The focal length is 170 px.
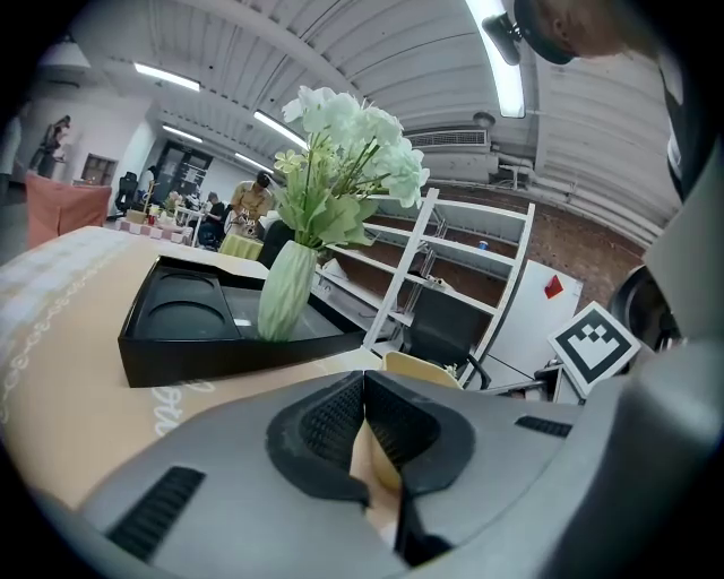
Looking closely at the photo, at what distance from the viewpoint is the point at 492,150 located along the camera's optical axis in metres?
1.345

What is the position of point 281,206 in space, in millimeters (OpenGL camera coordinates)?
(-81, 83, -153)

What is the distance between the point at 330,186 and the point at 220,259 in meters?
0.489

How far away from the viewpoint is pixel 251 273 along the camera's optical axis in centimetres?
44.4

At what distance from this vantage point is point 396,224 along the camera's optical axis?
257.5cm

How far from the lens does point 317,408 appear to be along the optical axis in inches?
2.74

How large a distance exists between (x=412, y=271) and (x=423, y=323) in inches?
26.39

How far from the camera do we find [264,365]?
0.156 meters

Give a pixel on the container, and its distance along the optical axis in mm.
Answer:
(422,365), 229 mm

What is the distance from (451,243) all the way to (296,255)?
1.578 m

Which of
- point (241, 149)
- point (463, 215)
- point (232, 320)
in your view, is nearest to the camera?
point (232, 320)

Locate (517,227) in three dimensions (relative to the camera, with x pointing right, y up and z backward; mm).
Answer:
(1437, 567, -1206)

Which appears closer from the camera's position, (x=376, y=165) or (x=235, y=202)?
(x=376, y=165)

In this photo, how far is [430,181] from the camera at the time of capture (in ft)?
7.119

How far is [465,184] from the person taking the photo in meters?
1.844

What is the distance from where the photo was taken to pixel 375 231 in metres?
2.191

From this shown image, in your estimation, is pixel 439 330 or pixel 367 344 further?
pixel 367 344

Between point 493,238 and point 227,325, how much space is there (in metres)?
2.329
